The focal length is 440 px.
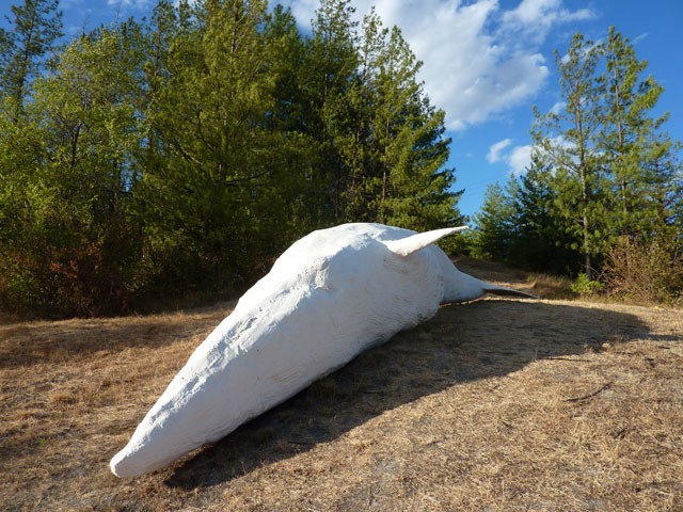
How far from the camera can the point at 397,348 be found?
5.14m

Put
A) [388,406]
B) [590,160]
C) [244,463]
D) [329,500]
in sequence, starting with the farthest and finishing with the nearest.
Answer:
[590,160], [388,406], [244,463], [329,500]

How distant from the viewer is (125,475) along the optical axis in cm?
287

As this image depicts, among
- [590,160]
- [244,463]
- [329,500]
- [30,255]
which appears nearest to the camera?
[329,500]

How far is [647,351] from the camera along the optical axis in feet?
16.0

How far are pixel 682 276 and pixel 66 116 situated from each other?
52.9 ft

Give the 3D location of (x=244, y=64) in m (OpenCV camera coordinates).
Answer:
(-3.08, -6.11, 14.06)

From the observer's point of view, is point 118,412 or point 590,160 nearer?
point 118,412

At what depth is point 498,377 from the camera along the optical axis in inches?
167

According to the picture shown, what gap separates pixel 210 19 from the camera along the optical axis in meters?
15.5

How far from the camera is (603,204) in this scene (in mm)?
17641

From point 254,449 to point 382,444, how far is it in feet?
3.29

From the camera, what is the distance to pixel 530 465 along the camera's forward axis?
279 cm

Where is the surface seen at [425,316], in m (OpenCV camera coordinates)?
(1.06, 0.76, 5.58)

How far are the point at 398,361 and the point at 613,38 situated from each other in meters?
19.7

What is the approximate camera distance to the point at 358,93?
64.3ft

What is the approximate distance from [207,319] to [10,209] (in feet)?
20.6

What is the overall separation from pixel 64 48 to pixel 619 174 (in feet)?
68.4

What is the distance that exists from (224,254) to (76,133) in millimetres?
5331

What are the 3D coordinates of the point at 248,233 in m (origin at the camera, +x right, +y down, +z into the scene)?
(-2.95, -0.73, 13.93)

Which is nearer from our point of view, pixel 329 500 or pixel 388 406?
pixel 329 500

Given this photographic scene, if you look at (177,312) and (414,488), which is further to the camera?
(177,312)

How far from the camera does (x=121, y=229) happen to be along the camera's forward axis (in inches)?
463
